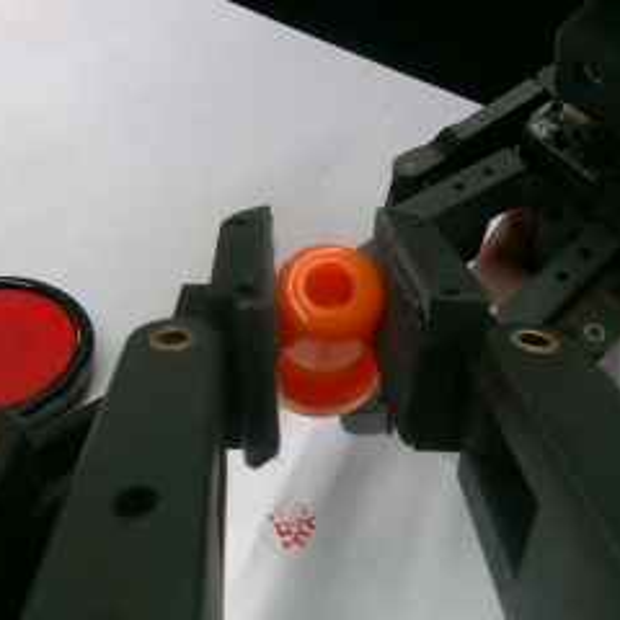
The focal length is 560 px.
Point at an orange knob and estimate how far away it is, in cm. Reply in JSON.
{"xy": [326, 277], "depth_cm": 10.7}
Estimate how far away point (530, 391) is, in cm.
6.8
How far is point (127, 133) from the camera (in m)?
0.334
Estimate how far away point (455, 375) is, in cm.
8.8
